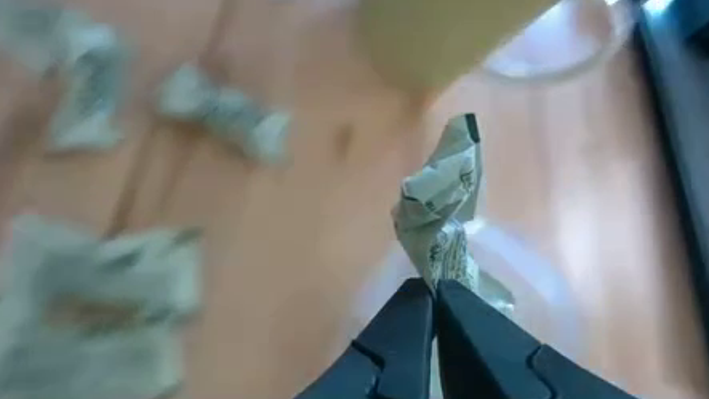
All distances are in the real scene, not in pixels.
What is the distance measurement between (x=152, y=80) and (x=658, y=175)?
0.369 m

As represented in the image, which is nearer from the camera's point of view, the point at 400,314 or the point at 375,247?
the point at 400,314

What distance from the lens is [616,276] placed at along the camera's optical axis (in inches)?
12.45

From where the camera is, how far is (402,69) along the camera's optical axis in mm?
297

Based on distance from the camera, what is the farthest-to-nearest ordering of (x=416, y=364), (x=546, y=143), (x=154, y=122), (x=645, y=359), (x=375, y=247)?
(x=546, y=143)
(x=645, y=359)
(x=375, y=247)
(x=154, y=122)
(x=416, y=364)

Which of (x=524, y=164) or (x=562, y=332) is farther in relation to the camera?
(x=524, y=164)

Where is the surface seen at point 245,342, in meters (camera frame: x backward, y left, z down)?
(-0.193, 0.040, 0.052)

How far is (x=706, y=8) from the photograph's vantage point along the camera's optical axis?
287.9cm

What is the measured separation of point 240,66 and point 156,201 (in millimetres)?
81

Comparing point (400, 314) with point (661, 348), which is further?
point (661, 348)

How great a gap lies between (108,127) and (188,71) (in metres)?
0.045

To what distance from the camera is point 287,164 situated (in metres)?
0.236

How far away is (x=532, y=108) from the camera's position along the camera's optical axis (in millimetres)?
352

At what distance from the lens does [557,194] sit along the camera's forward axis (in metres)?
0.324

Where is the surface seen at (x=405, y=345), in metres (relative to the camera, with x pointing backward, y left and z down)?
(-0.075, -0.008, 0.021)

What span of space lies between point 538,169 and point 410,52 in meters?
0.112

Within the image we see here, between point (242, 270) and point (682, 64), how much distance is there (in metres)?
3.338

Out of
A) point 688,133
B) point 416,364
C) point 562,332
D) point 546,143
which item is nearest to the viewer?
point 416,364

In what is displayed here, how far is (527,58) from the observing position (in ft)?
1.241

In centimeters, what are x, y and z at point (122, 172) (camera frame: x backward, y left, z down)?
(-20.0, 8.5, -1.0)

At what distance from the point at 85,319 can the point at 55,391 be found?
0.86 inches

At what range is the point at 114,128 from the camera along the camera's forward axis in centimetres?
20.5

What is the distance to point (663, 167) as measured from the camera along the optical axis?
1.331 feet
